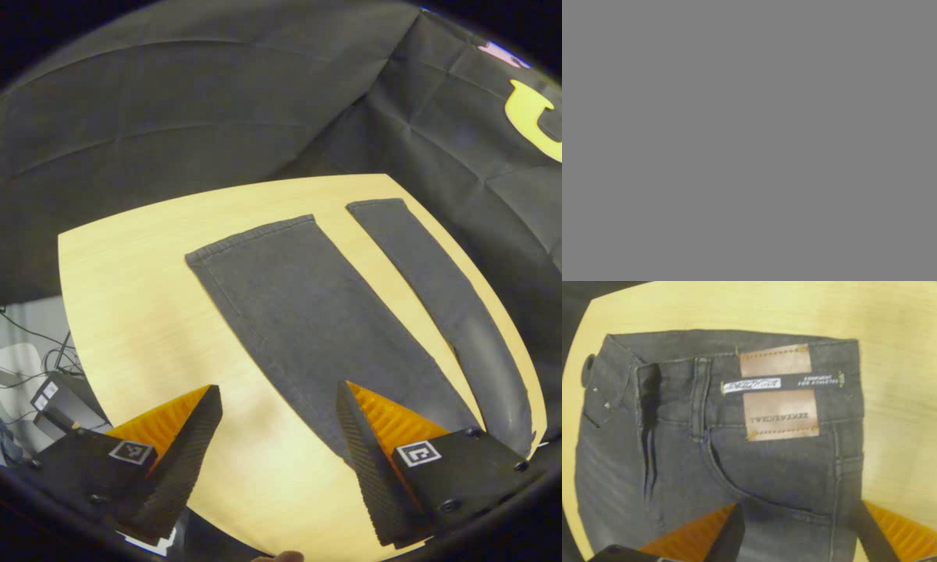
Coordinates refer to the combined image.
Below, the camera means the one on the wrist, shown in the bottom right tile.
Of the point at (672, 443) and the point at (623, 344), which one is farther from the camera?
The point at (623, 344).
how far away is the dark grey jeans near (738, 450) from the camera in this shot
Measure in centimetres.
17.0 cm.
From the camera, how far is the point at (767, 336)? Measure in centimetres.
16.7 cm.
Checking: how far is the point at (711, 508) from my camera right now? Measure in centimetres.
18.1 cm.
What distance is there between the dark grey jeans near (738, 450) and the point at (767, 336)? Measure in centimetres.
9.7 cm.
Check whether the distance from the camera to the point at (762, 472) exceeds 6.7 cm.
Yes.
How much is the distance from the point at (820, 417) to the point at (762, 472)? Measure in centimetres.
6.0 cm.
Does the gap between the lens and the point at (820, 417) exceed 30 cm?
No.
